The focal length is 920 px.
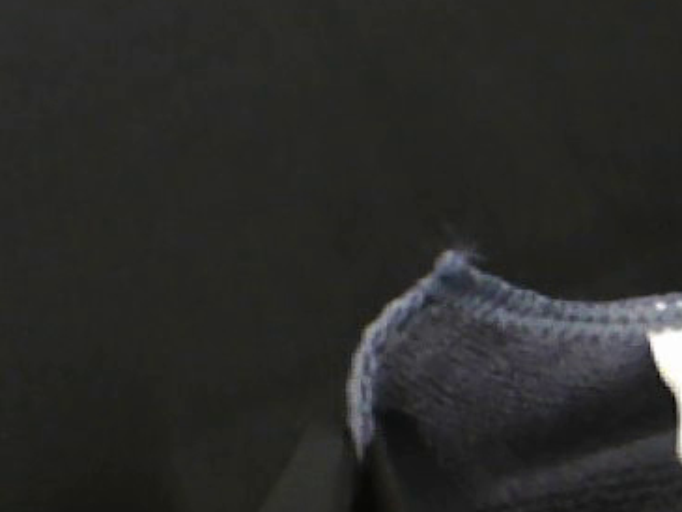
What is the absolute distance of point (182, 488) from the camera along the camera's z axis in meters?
0.513

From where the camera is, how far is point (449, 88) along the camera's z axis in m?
0.620

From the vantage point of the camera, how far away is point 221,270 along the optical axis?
58.4cm

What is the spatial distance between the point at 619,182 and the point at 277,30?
283mm

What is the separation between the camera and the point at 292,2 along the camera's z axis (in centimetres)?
70.0

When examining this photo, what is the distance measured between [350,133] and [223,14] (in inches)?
6.68

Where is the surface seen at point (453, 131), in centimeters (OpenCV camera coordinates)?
(7.3, -8.1, 60.0)

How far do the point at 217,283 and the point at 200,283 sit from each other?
0.037 feet

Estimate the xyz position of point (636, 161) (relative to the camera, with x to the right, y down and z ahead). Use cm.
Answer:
(17.9, -5.7, 55.7)

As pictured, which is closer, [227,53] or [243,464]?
[243,464]

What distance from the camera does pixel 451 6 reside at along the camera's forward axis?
0.659 m

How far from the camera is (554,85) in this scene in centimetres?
60.1

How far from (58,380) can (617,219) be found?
13.75 inches

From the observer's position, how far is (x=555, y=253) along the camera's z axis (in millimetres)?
536

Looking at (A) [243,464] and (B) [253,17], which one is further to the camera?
(B) [253,17]

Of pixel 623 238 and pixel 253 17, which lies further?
pixel 253 17

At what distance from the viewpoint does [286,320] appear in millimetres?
553
